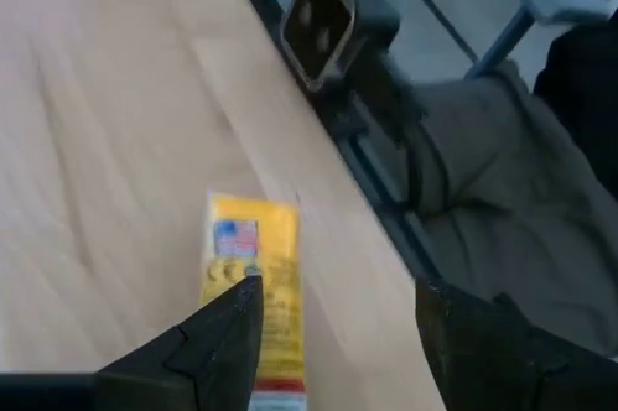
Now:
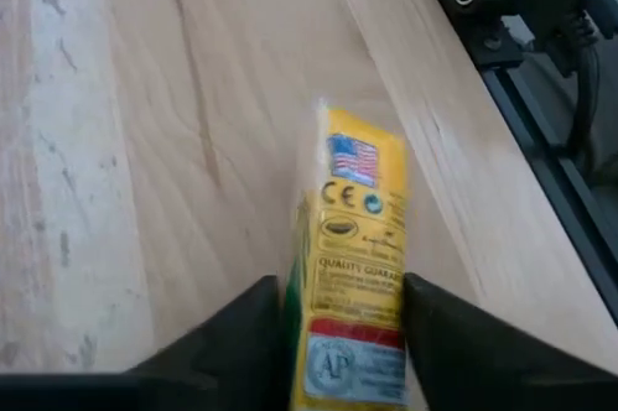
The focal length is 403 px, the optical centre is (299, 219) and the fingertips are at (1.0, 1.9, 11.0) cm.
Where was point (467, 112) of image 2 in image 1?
[325, 177]
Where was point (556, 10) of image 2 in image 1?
[381, 97]
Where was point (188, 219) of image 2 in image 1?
[60, 309]
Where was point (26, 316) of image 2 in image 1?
out of view
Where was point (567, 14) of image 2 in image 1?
[391, 99]
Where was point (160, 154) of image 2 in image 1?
[28, 249]
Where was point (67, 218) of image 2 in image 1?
out of view
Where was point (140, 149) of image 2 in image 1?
[6, 246]
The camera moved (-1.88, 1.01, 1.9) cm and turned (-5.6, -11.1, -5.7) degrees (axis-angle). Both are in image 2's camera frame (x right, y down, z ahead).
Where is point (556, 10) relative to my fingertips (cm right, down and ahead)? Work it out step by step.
Match in image 1: (381, 97)
Lens distortion: small
Without the rotation = (381, 97) rotated by (5.6, 11.1, 5.7) degrees = (487, 57)
Disparity in x = 487 - 556 = -69 px
Pixels from centre = 487 - 299 = 188 px
Depth = (focal length · move right - pixels from centre · move ahead) / disparity = (403 · (-1.88) - 188 · 1.9) / (-69) = (-757.64 - 357.2) / (-69) = -1114.84 / (-69) = 16.2 cm
Right of the camera ≈ 10.5 cm
Down from the camera ≈ -8.5 cm
Offset = (right, down, depth) - fingertips = (10.5, -8.5, 16.2) - (1.0, 1.9, 11.0) = (9.5, -10.4, 5.2) cm
Between the fingers? no
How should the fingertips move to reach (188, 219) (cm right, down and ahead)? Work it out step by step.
Match in image 1: (60, 309)
Lens distortion: small, but the point shifts too little to triangulate reliably
Estimated depth ≈ 12.6 cm
Right of the camera = (x - centre x) · depth / focal length = (188 - 299) · 12.6 / 403 = -3.5 cm
Down from the camera = (y - centre y) · depth / focal length = (219 - 219) · 12.6 / 403 = 0.0 cm
Offset = (right, down, depth) - fingertips = (-3.5, 0.0, 12.6) - (1.0, 1.9, 11.0) = (-4.5, -1.9, 1.6) cm
Between the fingers? no
